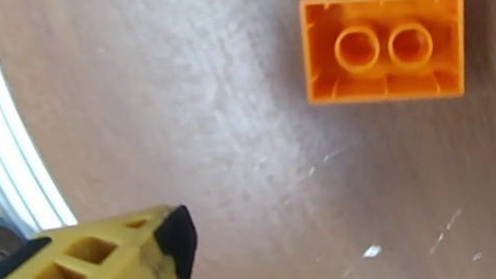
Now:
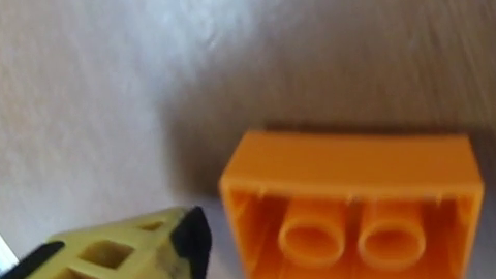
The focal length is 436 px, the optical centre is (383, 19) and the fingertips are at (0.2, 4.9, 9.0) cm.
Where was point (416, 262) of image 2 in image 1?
[427, 62]
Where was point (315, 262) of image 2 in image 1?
[359, 69]
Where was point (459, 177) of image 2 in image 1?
out of view
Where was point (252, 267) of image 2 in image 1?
[315, 80]
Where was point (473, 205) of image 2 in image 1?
[458, 6]
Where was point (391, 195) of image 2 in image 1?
out of view
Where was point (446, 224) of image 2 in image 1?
[445, 35]
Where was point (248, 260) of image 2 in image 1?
[312, 75]
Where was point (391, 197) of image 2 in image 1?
[407, 1]
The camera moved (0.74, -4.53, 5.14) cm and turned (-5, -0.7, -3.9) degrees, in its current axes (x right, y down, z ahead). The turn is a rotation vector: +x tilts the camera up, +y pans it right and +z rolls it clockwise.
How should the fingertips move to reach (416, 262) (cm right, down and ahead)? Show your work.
In image 1: (427, 62)
Lens distortion: too large to triangulate
Estimated depth ≈ 8.4 cm
Right of the camera ≈ 0.7 cm
Down from the camera ≈ 5.4 cm
Offset = (right, down, depth) − fingertips = (0.7, 5.4, 8.4) − (0.2, 4.9, 9.0) = (0.5, 0.5, -0.6) cm
Would the fingertips close on that exact spot? yes
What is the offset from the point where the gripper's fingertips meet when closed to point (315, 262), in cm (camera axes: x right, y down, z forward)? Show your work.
In image 1: (359, 69)
Lens distortion: too large to triangulate
Estimated depth ≈ 7.7 cm
Right of the camera ≈ -1.4 cm
Down from the camera ≈ 4.9 cm
Offset = (right, down, depth) − fingertips = (-1.4, 4.9, 7.7) − (0.2, 4.9, 9.0) = (-1.6, 0.0, -1.3) cm
Would the fingertips close on that exact spot? yes
